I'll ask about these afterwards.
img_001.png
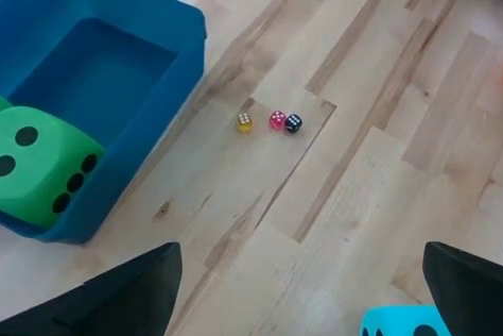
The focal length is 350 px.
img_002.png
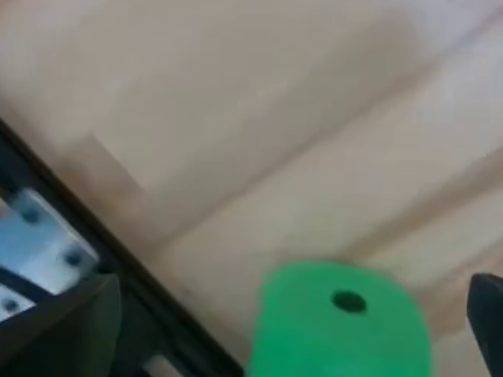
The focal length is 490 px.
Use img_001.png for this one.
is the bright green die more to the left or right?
Left

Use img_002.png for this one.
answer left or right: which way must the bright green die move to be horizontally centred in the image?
Left

